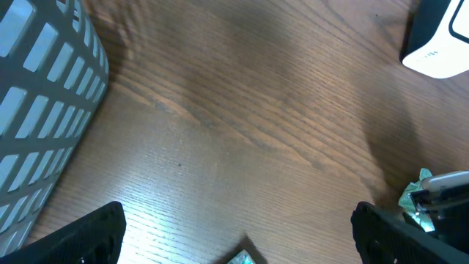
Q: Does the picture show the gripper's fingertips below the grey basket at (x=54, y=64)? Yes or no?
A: Yes.
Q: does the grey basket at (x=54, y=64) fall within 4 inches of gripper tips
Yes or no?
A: No.
